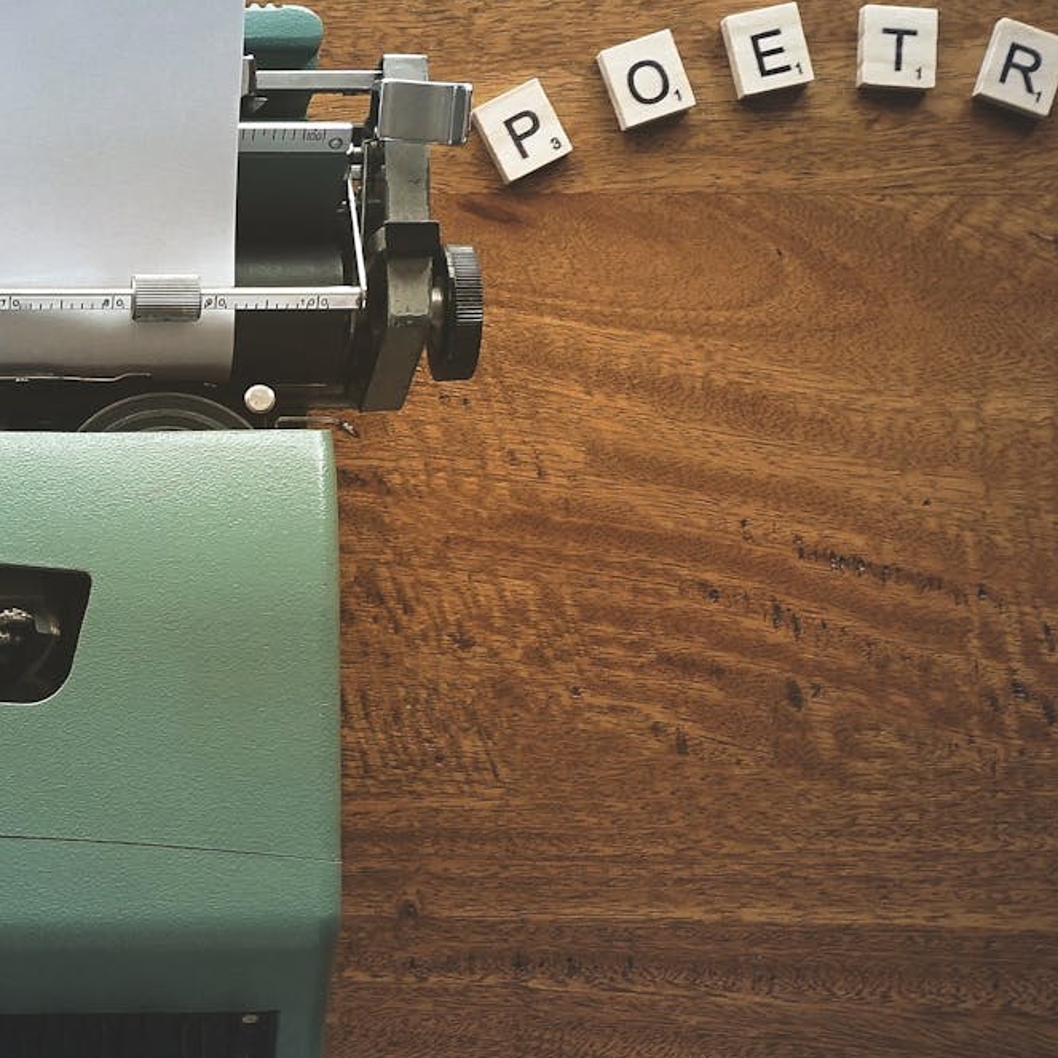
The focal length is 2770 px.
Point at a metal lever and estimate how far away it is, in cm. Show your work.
Pixel: (391, 99)
Edge pixels: (244, 71), (469, 120)
Apparent span = sqrt((469 - 244)^2 + (120 - 71)^2) = 230 px
Real span ≈ 4.6 cm
Depth = focal length * real span / apparent span = 2770 * 4.6 / 230 = 55.4 cm
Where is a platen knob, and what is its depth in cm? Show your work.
Pixel: (458, 318)
Edge pixels: (452, 380), (463, 246)
Apparent span = sqrt((463 - 452)^2 + (380 - 246)^2) = 134 px
Real span ≈ 2.7 cm
Depth = focal length * real span / apparent span = 2770 * 2.7 / 134 = 55.8 cm
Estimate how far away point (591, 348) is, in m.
0.66
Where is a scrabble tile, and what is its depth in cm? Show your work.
Pixel: (521, 131)
Edge pixels: (501, 94), (543, 166)
Apparent span = sqrt((543 - 501)^2 + (166 - 94)^2) = 83 px
Real span ≈ 1.9 cm
Depth = focal length * real span / apparent span = 2770 * 1.9 / 83 = 63.4 cm
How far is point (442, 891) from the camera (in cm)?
65.8
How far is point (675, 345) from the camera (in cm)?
66.5
